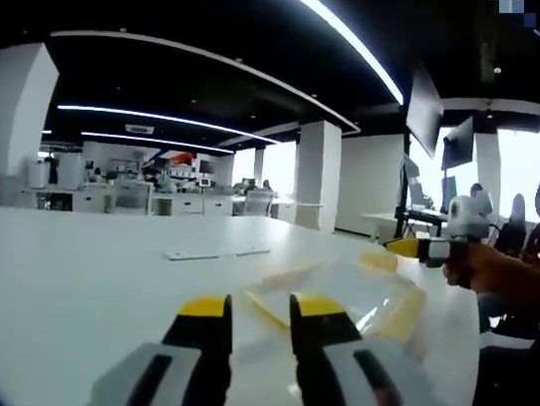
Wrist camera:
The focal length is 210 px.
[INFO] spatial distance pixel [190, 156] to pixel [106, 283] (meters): 6.96
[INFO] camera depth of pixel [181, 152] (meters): 6.47
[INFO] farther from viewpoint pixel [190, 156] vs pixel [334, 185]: pixel [190, 156]
